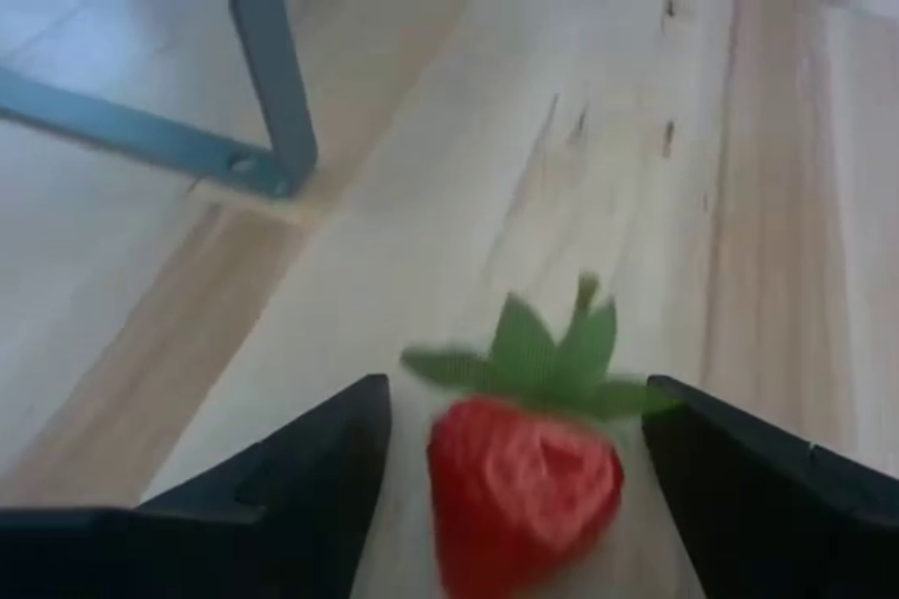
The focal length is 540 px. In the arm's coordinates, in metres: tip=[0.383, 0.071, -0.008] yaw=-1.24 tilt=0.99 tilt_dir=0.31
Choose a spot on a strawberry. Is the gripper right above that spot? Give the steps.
Strawberry: pixel (523, 475)
Spot straight below the gripper: (526, 399)
Error right in the image ≈ -0.003 m
Error up in the image ≈ -0.022 m
Image right, in the arm's axes = (cos(yaw), sin(yaw)) = (cos(-1.24), sin(-1.24)) = (0.325, -0.946)
Image up, in the arm's axes = (-sin(yaw), cos(yaw)) = (0.946, 0.325)
Move = error right × image right + error up × image up = -0.003 × (0.325, -0.946) + (-0.022) × (0.946, 0.325) = (-0.022, -0.004) m
New position = tip + move = (0.383, 0.071) + (-0.022, -0.004) = (0.361, 0.067) m
Distance to move = √((-0.022)² + (-0.004)²) = 0.022 m
Lined up (within 0.02 m)? 0.022 ≥ 0.02, so no
